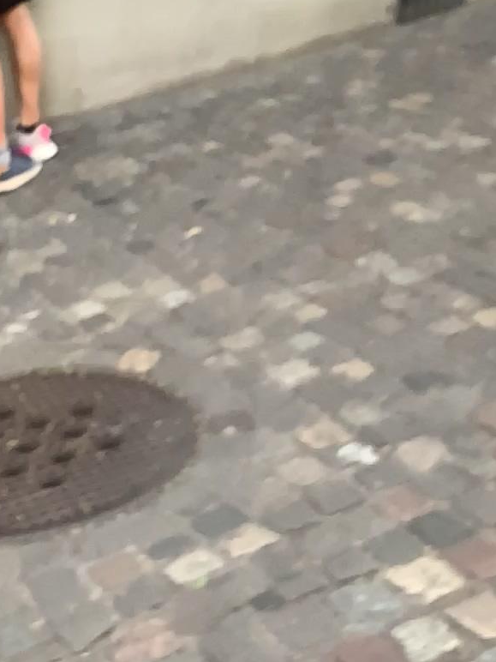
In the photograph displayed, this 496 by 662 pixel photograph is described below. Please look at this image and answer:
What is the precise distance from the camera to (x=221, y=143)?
15.1ft

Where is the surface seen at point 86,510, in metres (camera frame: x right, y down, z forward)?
(-0.30, 0.33, 2.57)

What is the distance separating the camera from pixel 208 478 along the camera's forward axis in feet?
8.69

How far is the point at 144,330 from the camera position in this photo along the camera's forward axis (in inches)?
131

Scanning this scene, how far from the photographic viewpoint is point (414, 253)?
360 centimetres

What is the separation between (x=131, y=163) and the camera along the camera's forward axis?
4504 mm

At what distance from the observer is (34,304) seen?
11.6ft

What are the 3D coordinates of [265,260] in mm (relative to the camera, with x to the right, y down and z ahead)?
(48, -189, 3653)

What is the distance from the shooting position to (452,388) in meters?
2.90

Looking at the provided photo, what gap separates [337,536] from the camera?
244cm

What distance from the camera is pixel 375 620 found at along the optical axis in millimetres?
2219
